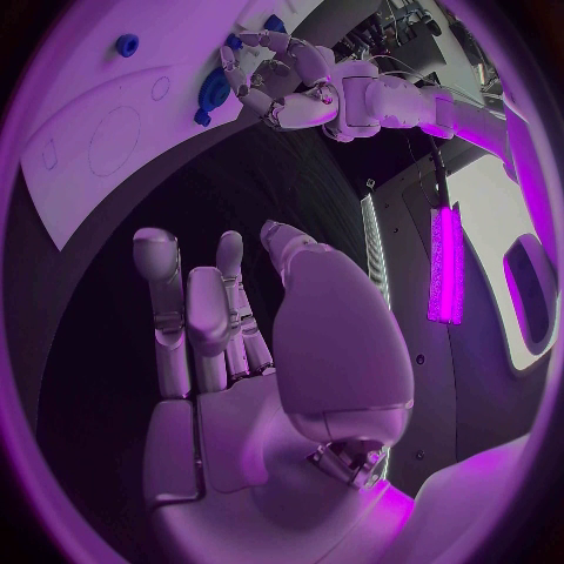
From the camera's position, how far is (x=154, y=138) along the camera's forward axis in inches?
5.26
